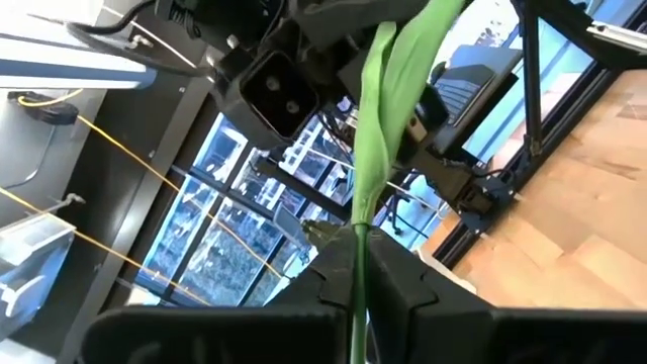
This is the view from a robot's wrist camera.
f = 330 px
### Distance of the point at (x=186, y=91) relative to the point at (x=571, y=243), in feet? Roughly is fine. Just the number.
10

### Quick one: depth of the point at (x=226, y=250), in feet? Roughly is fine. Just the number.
11

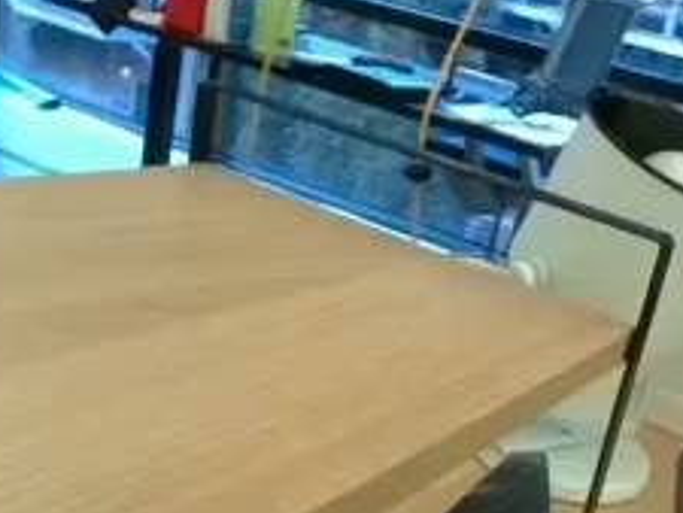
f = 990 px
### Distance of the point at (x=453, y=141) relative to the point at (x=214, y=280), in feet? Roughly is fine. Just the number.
6

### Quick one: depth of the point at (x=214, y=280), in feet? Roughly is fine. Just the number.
1

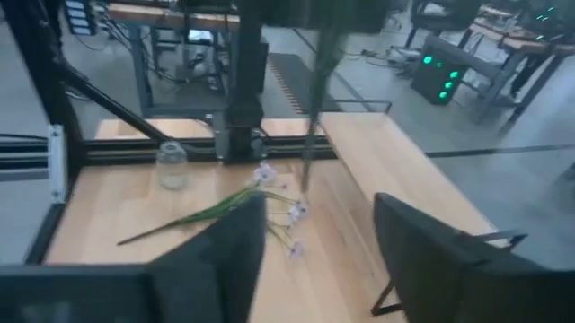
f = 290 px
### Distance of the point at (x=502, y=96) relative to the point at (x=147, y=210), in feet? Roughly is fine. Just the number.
14

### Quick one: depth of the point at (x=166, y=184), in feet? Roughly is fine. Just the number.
2

